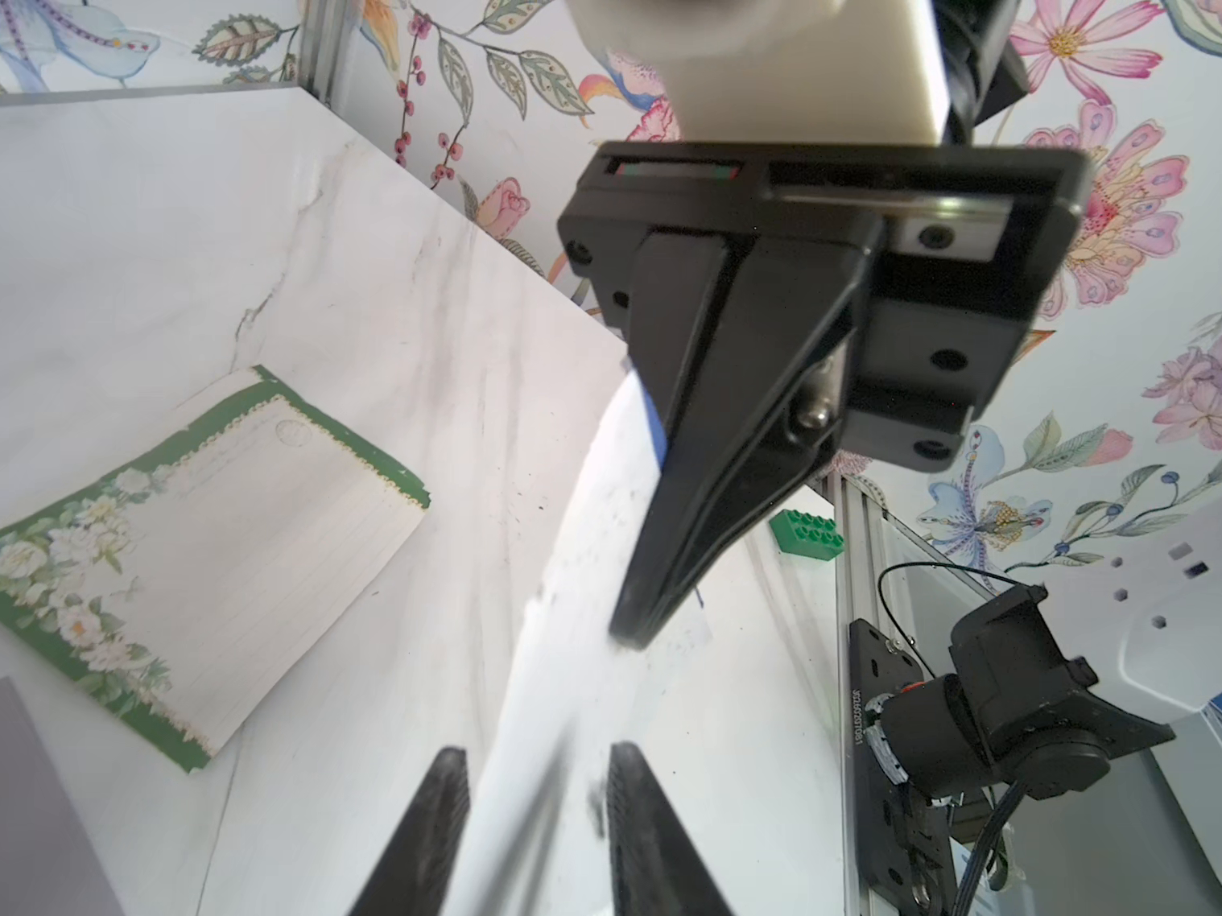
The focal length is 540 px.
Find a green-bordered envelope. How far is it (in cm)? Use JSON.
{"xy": [182, 575], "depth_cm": 24.5}
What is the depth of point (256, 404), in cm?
31.3
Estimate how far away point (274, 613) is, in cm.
25.3
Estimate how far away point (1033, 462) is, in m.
0.546
